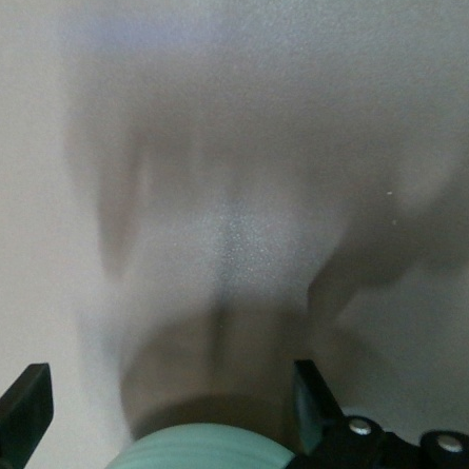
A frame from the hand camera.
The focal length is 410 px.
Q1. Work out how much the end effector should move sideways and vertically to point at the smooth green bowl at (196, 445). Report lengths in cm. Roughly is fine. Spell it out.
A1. right one centimetre, down three centimetres

